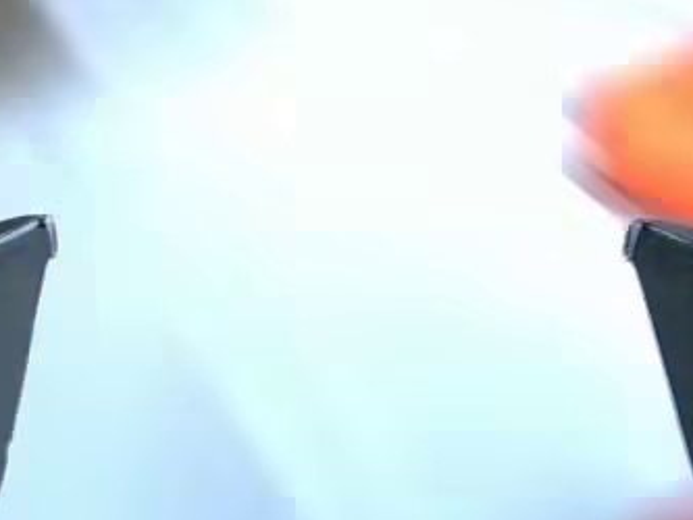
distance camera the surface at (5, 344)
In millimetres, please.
around 84 millimetres
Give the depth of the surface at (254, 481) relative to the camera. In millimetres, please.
around 160 millimetres
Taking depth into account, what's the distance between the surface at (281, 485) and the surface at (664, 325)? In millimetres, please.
around 86 millimetres
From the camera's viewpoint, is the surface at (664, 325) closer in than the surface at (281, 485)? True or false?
true
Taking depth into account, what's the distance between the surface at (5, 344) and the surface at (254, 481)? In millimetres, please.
around 84 millimetres
